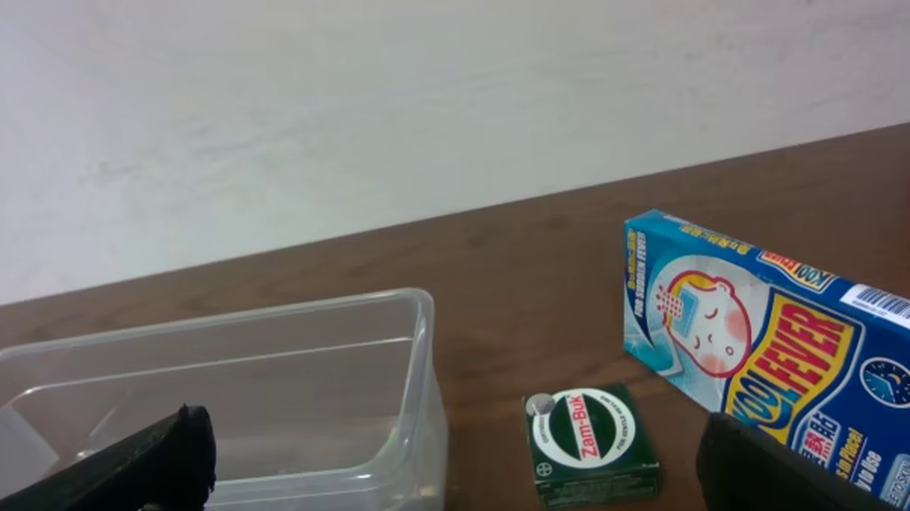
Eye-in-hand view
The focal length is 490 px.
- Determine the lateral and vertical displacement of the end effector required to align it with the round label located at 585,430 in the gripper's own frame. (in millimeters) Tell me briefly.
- The gripper should go 71 mm right and 121 mm down.
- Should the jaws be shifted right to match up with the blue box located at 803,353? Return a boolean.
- true
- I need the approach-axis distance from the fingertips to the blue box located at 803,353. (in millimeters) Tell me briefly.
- Around 118 mm forward.
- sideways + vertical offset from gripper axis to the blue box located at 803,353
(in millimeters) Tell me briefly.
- Move 160 mm right and 57 mm down.
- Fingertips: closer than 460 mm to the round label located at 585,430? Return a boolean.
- true
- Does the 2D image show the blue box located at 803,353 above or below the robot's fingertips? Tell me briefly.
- The blue box located at 803,353 appears above the robot's fingertips in the 2D image.
